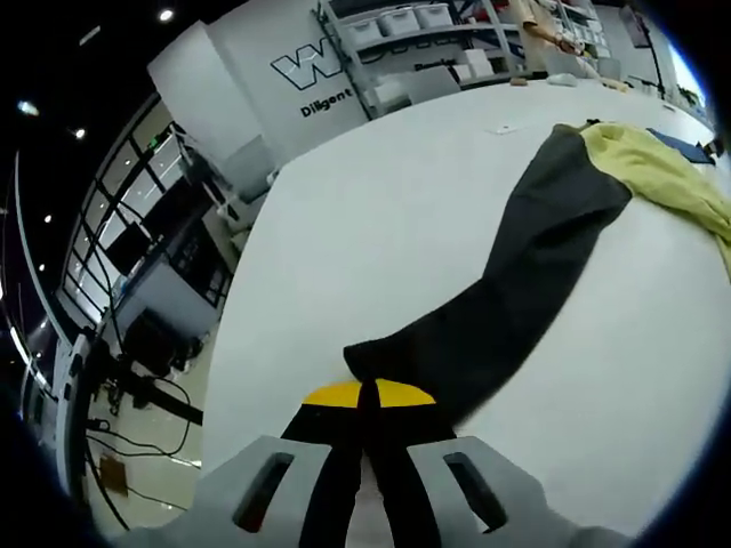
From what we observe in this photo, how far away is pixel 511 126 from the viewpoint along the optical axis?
1.049ft

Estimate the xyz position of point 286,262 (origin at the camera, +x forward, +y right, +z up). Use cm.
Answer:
(27.6, -10.0, 1.5)

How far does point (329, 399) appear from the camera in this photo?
85 mm

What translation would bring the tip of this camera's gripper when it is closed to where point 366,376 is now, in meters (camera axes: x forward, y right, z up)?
(0.000, 0.000, -0.005)

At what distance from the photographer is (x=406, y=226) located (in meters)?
0.227

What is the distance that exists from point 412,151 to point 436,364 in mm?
360

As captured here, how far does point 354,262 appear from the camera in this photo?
22.1 centimetres

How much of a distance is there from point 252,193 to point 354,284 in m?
2.068

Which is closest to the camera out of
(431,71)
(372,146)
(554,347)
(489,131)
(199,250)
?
(554,347)

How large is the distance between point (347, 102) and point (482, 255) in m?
2.466

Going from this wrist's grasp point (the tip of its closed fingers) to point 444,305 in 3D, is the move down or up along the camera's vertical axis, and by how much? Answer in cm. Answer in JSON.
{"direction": "up", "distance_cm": 3.1}

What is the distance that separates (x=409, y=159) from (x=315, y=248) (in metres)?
0.211

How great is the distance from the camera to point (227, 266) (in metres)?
1.776

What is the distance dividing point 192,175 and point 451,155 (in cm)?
224.6

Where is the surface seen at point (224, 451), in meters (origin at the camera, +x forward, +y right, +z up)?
(0.127, -0.117, -0.142)

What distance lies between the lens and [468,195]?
22.1 cm

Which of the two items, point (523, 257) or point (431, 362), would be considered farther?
point (523, 257)

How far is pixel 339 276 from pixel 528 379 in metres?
0.169

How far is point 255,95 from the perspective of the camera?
1654 mm

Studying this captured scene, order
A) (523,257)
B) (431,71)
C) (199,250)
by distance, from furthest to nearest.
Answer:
(199,250) > (431,71) > (523,257)

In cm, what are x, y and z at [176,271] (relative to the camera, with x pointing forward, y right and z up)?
(126.2, -132.3, 2.2)

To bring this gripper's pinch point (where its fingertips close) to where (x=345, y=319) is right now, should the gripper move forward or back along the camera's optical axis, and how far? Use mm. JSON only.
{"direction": "forward", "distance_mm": 54}

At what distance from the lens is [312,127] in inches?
79.47

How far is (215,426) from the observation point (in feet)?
0.484

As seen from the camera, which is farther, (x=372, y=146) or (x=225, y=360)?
(x=372, y=146)

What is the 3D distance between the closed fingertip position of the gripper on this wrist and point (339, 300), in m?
0.079

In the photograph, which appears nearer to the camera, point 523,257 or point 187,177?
point 523,257
